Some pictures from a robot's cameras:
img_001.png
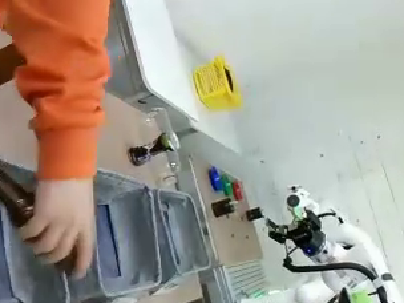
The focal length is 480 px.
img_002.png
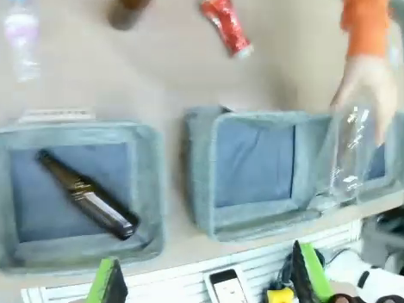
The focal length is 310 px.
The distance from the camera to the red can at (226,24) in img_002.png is 0.55m.
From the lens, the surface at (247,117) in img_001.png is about 4.13m away.
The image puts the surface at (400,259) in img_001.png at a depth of 3.54m.
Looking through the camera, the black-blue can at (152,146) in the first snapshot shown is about 1.27m away.
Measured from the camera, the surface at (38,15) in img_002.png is 0.44m away.
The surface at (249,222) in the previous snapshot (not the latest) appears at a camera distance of 3.24m.
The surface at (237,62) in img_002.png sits 0.60m from the camera.
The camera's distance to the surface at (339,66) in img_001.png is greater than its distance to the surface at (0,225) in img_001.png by 3.24m.
